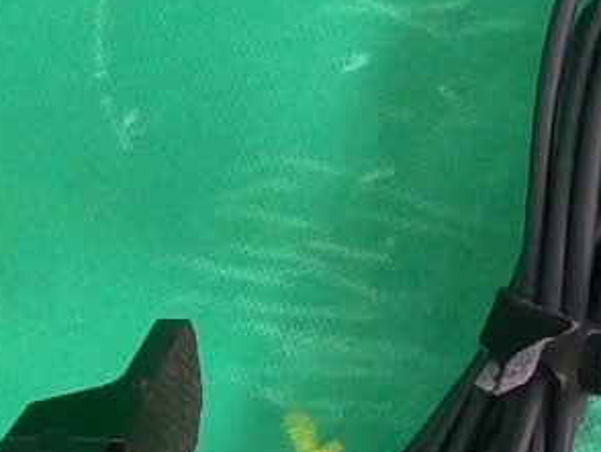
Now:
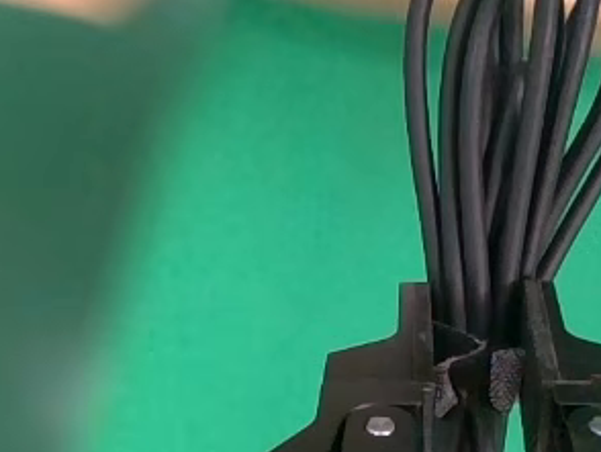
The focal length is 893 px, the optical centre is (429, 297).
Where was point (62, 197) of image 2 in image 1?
out of view
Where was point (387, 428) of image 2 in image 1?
on the gripper
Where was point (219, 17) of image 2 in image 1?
out of view
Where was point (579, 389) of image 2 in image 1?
on the gripper
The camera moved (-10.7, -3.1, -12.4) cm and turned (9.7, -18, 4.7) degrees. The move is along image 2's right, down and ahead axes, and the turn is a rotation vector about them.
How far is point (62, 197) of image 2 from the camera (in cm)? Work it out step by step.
Match in image 1: out of view, so can't triangulate
Depth ≈ 41.6 cm
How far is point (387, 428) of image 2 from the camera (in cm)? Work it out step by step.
Match in image 1: it moves with the camera, so can't triangulate
Depth ≈ 12.1 cm
